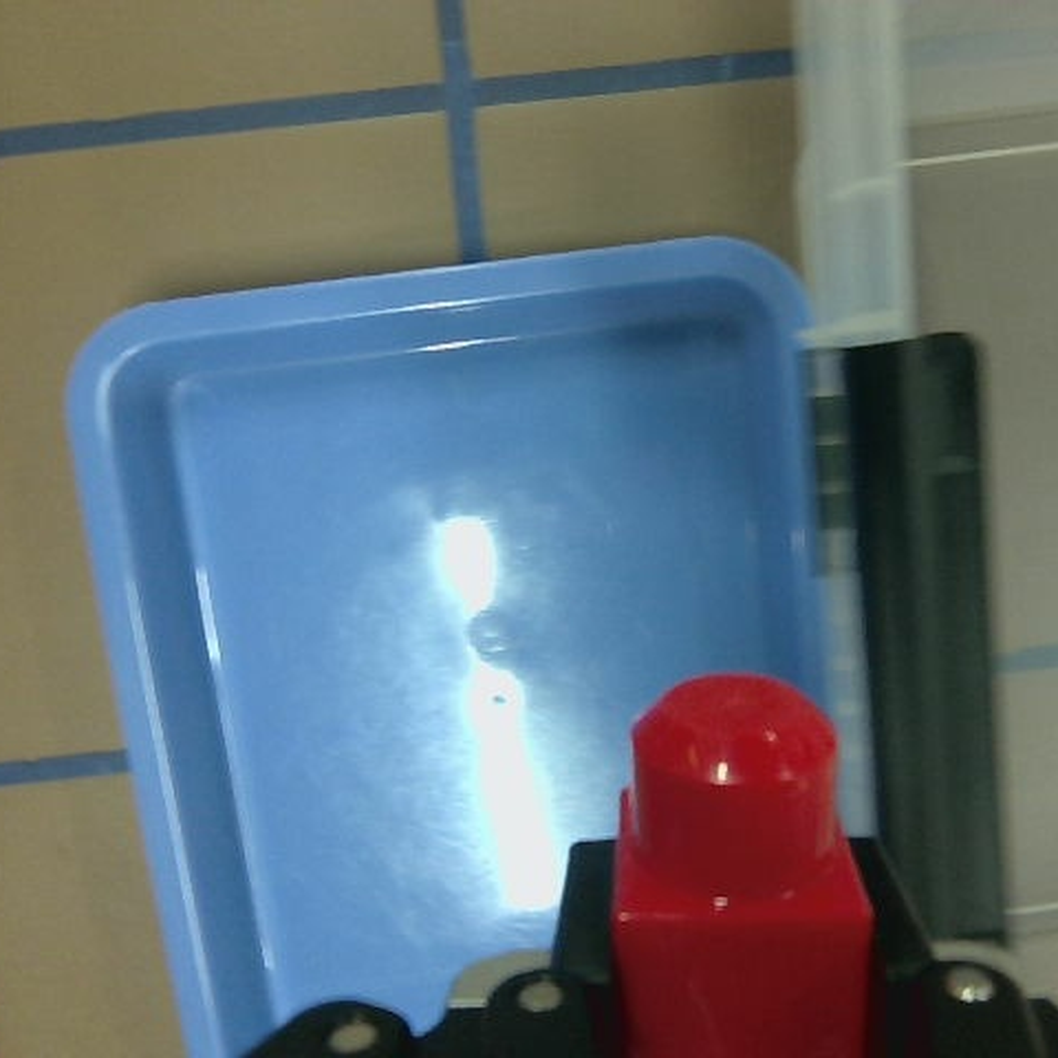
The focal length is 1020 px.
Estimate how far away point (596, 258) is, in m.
0.365
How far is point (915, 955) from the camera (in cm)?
12.1
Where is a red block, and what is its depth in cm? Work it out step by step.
Location: (743, 915)
Edges: (618, 866), (854, 866)
Apparent size = 854 - 618 = 236 px
True size: about 3.1 cm
Distance from the camera = focal length * true size / apparent size = 1020 * 3.1 / 236 = 13.4 cm
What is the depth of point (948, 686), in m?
0.238
